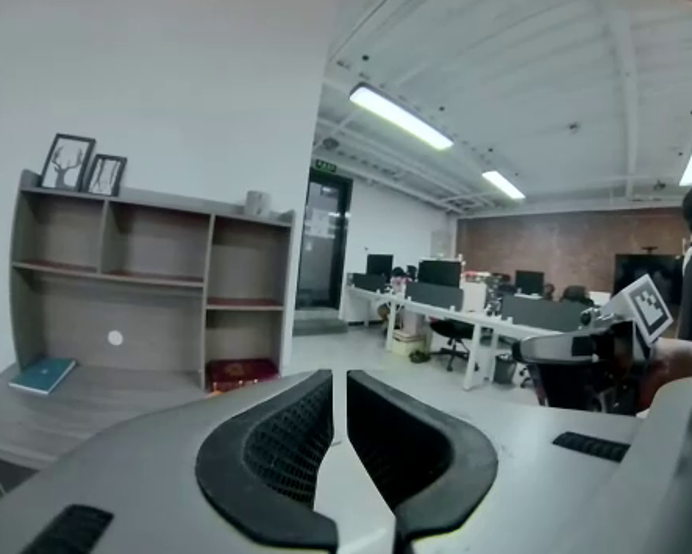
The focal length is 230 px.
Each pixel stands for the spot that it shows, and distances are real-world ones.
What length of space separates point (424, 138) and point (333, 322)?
8.812 ft

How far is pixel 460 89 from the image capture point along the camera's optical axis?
1.708 metres

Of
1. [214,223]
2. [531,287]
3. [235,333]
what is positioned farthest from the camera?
[531,287]

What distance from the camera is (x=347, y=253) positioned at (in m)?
3.727

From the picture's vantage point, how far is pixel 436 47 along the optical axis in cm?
129.0

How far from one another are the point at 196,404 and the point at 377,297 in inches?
129.83

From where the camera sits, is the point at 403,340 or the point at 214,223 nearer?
the point at 214,223

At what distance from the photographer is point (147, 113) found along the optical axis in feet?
1.772

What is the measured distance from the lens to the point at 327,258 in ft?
11.928

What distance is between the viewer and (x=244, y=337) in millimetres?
825

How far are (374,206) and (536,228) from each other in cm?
306.4

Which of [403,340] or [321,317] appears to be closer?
[403,340]

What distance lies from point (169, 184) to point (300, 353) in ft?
7.809

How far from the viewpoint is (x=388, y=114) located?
67.03 inches

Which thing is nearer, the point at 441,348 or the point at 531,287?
the point at 441,348

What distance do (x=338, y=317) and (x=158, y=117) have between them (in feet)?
11.359

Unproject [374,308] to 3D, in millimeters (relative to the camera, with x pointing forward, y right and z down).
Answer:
(4181, 499, 556)

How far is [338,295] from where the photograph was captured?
372.5 centimetres

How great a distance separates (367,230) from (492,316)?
239.7 cm

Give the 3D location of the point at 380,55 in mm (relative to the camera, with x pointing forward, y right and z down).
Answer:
(1465, 308, -1807)

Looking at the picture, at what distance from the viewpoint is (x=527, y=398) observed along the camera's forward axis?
192.2cm

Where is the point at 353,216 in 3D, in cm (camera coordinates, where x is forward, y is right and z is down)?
(372.2, 13.1, -98.1)

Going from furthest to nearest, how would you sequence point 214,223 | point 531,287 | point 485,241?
point 485,241
point 531,287
point 214,223
